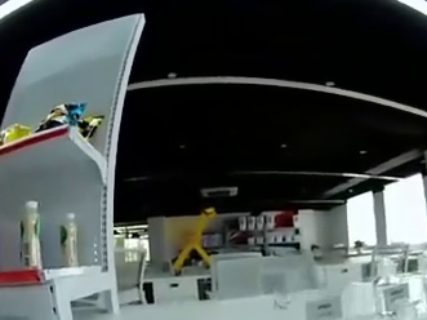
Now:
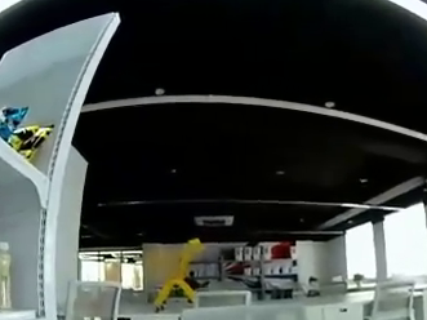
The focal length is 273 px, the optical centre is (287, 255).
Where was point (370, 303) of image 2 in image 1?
[369, 264]
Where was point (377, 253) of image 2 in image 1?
[377, 221]
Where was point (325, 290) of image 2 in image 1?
[327, 256]
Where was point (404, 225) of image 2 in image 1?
[403, 194]
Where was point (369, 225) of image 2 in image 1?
[369, 194]
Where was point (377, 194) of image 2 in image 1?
[376, 164]
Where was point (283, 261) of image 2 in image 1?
[286, 229]
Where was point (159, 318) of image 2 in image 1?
[179, 280]
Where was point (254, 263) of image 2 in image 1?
[258, 233]
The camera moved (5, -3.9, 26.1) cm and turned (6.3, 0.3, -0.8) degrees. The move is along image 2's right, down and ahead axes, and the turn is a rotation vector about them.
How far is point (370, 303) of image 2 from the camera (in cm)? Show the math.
In image 1: (369, 264)
Lens distortion: too large to triangulate
Depth by eye ≈ 252.9 cm
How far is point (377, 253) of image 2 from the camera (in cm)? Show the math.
In image 1: (377, 221)
Lens distortion: too large to triangulate
Depth by eye ≈ 519.5 cm
